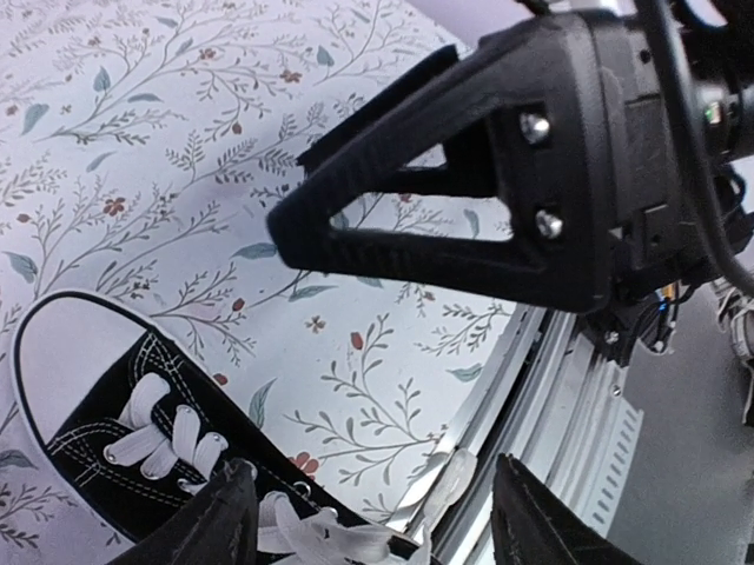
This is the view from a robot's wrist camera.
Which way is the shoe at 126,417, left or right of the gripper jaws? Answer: Left.
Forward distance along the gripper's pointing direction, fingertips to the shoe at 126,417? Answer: 3.3 centimeters.
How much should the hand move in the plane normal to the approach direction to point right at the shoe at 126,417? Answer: 9.9 centimeters to the left; 2.0 centimeters down.
